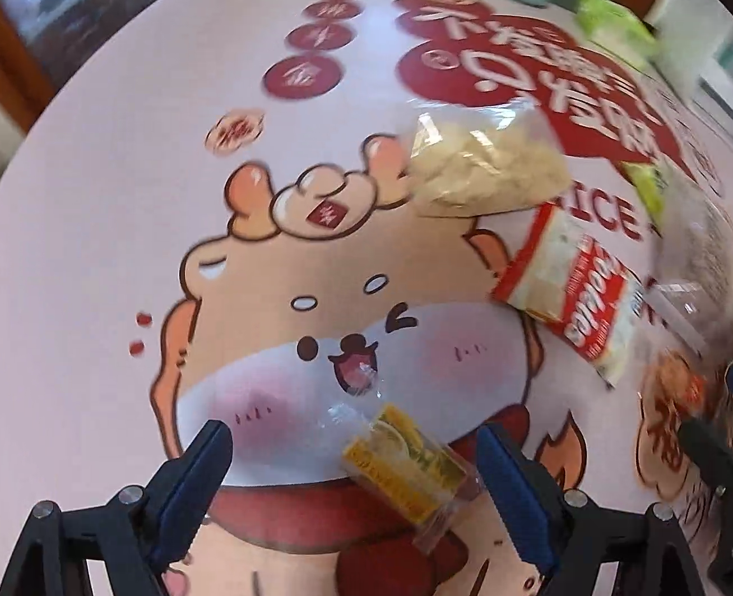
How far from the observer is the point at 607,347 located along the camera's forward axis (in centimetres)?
13.5

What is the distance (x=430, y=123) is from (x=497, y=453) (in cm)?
14.5

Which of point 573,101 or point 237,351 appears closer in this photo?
point 237,351

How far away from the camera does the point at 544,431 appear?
13.5 cm

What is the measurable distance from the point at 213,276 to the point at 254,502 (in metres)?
0.103

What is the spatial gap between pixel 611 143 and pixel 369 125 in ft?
0.658

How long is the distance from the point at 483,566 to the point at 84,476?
200mm

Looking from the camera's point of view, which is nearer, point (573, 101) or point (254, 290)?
point (254, 290)

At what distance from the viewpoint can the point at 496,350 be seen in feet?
0.478

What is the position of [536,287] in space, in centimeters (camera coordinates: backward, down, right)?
(-14.5, -0.6, 7.8)

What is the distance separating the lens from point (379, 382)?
0.454ft

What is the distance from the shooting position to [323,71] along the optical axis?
0.676 ft

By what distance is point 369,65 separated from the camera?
211 millimetres

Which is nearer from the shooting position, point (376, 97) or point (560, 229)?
point (560, 229)

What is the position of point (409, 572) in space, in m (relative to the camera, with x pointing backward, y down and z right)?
(-0.111, 0.115, 0.020)

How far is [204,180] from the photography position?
169 mm

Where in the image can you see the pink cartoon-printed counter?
[70,223]

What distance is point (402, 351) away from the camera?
143 mm
